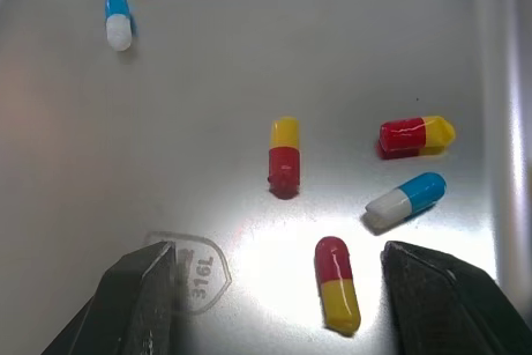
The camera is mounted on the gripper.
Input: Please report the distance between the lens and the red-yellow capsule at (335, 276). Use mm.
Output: Roughly 99 millimeters.
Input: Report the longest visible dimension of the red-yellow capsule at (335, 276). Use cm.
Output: It's about 2.2 centimeters long.
